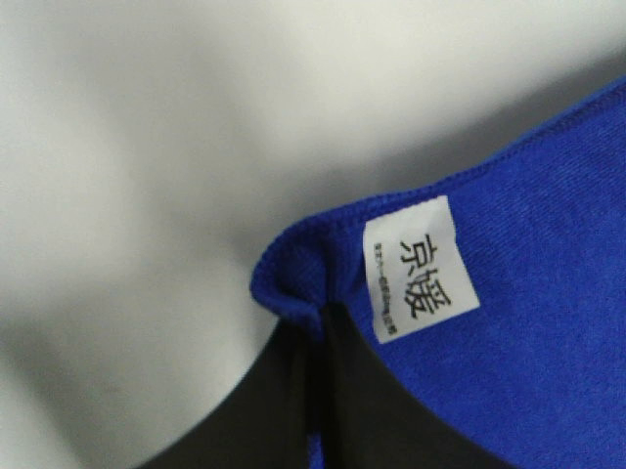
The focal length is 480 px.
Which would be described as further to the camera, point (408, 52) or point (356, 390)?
point (408, 52)

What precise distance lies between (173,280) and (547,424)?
140 millimetres

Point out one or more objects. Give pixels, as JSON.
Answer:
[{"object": "printed tag", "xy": [421, 266]}]

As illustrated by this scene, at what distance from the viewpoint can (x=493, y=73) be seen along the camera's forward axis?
17.9 cm

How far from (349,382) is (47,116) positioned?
0.385 ft

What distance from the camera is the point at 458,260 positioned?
0.15 metres

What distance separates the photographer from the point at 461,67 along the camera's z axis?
0.577 feet

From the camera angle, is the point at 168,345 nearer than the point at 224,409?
No

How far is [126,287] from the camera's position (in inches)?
5.91

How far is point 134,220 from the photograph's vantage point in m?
0.15

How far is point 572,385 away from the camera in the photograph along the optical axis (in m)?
0.17

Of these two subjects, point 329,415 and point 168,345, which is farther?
point 168,345

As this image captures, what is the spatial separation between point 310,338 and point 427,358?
0.243ft

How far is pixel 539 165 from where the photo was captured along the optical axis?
0.501 ft

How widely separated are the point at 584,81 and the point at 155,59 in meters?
0.16

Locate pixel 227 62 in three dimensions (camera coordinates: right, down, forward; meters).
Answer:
(-0.027, -0.048, 0.154)

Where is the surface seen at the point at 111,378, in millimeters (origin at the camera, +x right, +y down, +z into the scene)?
(-62, 51, 151)

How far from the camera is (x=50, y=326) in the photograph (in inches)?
5.71
